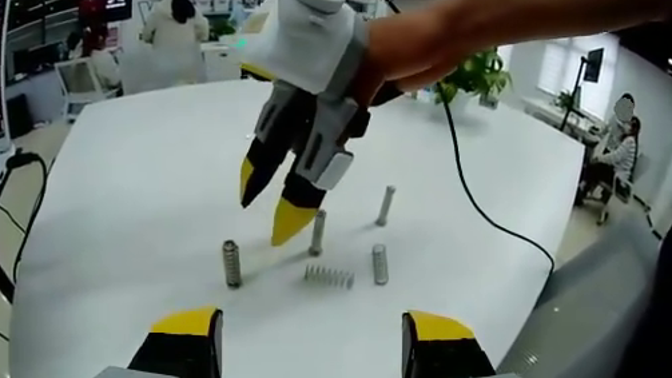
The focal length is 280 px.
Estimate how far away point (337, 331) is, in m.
0.23
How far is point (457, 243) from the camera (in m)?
0.36
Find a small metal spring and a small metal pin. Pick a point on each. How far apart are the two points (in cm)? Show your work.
Small metal spring: pixel (322, 275), depth ≈ 29.2 cm
Small metal pin: pixel (392, 189), depth ≈ 35.1 cm
Difference in the image plane ≈ 12.8 cm
Depth difference = 35.1 - 29.2 = 5.9 cm
Distance = √(difference in the image plane² + depth difference²) = √(12.8² + 5.9²) = 14.1 cm
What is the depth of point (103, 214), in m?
0.32
